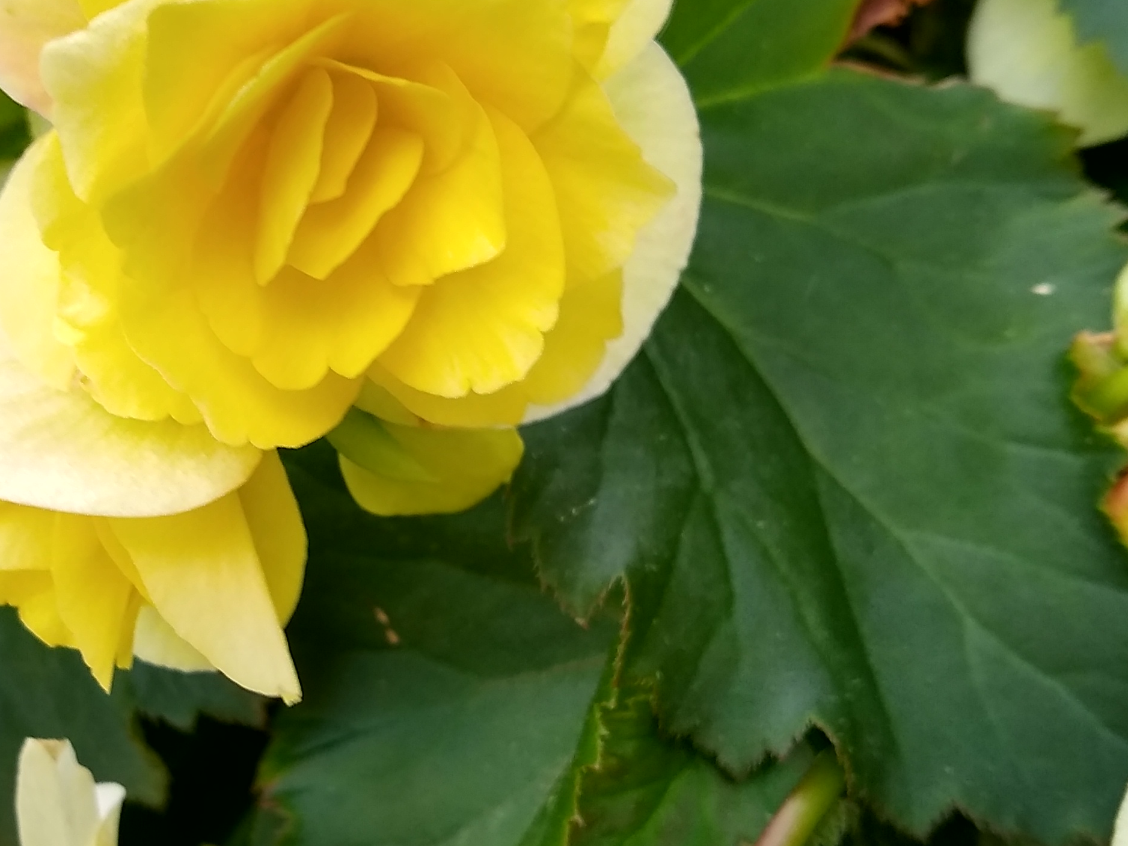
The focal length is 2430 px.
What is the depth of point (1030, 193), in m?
0.412
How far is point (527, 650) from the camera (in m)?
0.419
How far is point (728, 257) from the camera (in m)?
0.421
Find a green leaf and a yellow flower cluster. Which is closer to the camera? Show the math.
Green leaf: at (877, 469), depth ~ 39.9 cm
Yellow flower cluster: at (276, 166), depth ~ 29.1 cm
Comparison: 29.1 < 39.9
Closer to the camera: yellow flower cluster
